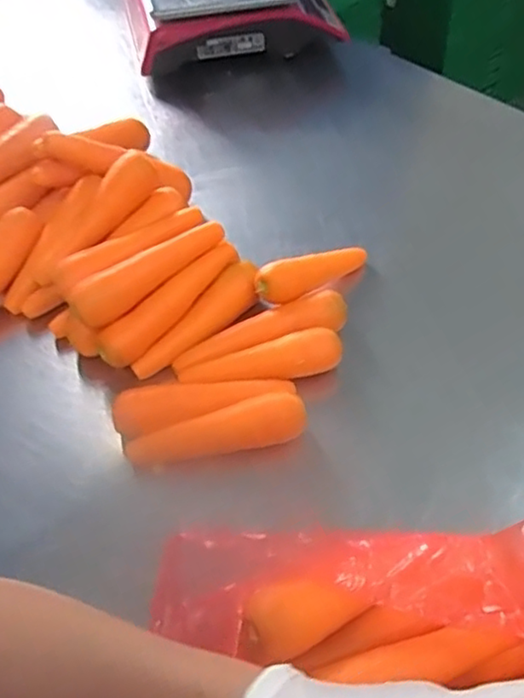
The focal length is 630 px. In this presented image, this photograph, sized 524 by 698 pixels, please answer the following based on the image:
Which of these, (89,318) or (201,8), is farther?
(201,8)

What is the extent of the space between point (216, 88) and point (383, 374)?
566 millimetres

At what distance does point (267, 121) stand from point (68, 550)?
0.648m

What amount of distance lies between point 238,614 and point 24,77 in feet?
3.619

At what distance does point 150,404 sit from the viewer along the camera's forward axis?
1.891ft

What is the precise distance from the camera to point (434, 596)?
401mm

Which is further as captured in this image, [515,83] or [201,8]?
[515,83]

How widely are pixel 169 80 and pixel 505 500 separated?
2.519ft

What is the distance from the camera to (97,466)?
1.907 feet

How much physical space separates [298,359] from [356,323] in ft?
0.410

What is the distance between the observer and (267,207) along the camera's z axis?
0.807 meters

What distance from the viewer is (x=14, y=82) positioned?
3.864 ft

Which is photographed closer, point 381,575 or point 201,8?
point 381,575

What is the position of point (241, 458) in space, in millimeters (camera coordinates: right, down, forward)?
(-18, 101, 571)

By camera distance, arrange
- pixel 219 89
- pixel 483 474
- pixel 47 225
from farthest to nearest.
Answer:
pixel 219 89 > pixel 47 225 > pixel 483 474

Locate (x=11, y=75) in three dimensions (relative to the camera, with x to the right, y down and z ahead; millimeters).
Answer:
(-449, -490, 1182)

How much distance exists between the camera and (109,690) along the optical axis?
11.86 inches

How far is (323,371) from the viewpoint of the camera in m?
0.619

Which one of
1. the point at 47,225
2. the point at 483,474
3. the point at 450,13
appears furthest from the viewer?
the point at 450,13

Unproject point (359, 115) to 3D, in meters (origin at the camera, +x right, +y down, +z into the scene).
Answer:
(0.135, -0.322, 0.881)

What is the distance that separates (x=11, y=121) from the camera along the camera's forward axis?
2.559 feet

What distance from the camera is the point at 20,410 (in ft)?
2.079

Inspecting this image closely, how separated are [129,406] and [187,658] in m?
0.297
